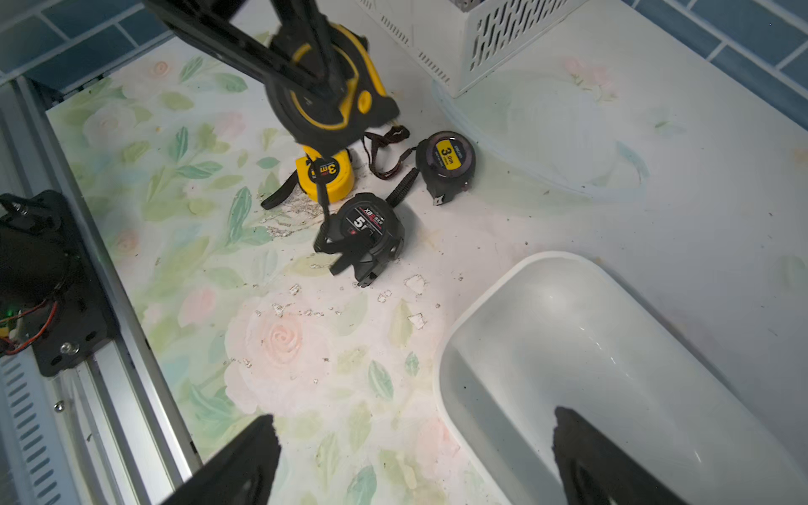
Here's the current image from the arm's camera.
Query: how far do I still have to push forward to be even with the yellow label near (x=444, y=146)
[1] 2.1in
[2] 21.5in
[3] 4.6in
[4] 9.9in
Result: [4]
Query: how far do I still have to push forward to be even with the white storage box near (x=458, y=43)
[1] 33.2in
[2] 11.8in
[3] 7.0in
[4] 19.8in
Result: [2]
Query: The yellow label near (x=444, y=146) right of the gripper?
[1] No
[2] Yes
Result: [2]
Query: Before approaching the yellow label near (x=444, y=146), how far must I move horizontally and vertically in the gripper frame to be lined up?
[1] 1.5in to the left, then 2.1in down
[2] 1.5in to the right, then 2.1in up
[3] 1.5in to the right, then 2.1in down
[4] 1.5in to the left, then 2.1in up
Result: [2]
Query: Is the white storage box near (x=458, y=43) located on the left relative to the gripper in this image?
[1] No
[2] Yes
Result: [1]
